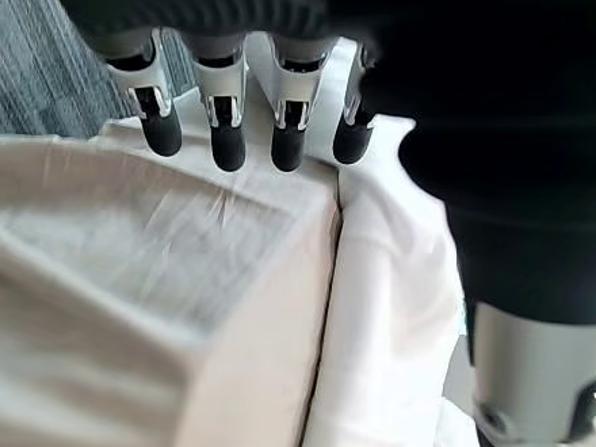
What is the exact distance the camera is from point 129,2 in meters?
0.07

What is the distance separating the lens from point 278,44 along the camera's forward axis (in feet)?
0.33

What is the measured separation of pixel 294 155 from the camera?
16.2 centimetres

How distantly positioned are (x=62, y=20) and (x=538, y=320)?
92.6cm

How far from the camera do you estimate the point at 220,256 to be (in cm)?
28.1

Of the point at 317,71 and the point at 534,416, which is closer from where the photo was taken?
the point at 534,416

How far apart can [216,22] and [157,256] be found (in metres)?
0.23

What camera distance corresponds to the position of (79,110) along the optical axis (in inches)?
32.29

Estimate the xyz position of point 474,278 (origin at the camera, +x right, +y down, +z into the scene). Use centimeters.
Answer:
(3.4, 1.1, 8.2)

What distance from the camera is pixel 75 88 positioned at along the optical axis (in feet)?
2.66

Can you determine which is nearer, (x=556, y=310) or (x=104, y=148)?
(x=556, y=310)

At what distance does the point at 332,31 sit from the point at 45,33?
85.6 cm

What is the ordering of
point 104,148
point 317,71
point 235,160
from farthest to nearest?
point 104,148 > point 235,160 > point 317,71

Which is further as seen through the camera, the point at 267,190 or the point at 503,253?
the point at 267,190

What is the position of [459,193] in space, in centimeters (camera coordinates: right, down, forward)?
(2.7, -0.5, 7.2)

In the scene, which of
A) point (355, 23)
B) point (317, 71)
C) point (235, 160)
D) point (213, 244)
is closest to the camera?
point (355, 23)

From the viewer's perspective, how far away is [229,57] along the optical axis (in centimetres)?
13.6

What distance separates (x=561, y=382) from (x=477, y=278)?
2.5cm

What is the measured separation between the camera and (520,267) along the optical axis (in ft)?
0.24

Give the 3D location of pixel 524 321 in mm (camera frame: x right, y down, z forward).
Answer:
(41, 18, 77)

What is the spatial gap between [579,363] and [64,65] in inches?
35.69

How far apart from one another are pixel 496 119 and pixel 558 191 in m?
0.01

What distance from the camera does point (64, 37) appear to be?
78.3 cm
